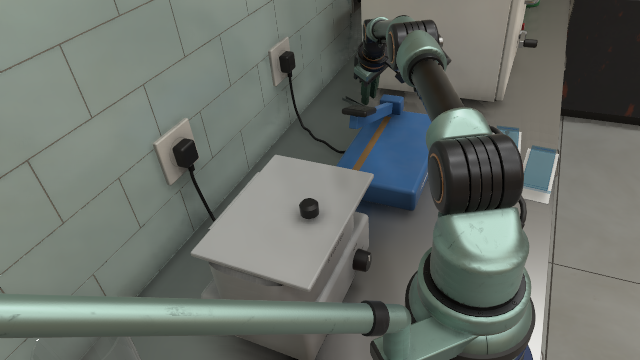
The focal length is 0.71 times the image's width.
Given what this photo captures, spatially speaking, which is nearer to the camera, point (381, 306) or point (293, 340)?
point (381, 306)

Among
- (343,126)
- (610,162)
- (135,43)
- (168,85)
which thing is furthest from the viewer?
(610,162)

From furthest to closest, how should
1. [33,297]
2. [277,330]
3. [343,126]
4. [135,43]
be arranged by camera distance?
[343,126] → [135,43] → [277,330] → [33,297]

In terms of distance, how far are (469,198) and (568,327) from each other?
1.45 meters

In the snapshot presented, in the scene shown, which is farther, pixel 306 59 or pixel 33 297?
pixel 306 59

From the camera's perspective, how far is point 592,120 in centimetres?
258.5

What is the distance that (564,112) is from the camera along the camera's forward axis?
8.627ft

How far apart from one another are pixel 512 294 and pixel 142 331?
0.34m

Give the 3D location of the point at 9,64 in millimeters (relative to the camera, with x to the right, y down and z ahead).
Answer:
(-334, -124, 496)

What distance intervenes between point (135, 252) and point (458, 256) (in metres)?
0.52

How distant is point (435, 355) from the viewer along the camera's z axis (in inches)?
17.80

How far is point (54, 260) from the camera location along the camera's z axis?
594 millimetres

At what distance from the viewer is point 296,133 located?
110.5 cm

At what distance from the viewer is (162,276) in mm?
779

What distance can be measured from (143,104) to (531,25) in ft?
4.36

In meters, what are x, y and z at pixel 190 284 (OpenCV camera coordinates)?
(-0.214, 0.173, 0.760)

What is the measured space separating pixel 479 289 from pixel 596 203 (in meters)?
1.95

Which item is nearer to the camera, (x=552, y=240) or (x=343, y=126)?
(x=343, y=126)

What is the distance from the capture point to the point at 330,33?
4.115 feet

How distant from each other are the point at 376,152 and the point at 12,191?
2.031ft

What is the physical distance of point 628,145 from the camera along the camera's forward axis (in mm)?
2376

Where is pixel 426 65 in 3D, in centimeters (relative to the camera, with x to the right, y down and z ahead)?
(13.0, -14.0, 56.1)

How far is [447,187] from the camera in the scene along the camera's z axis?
42.4 cm
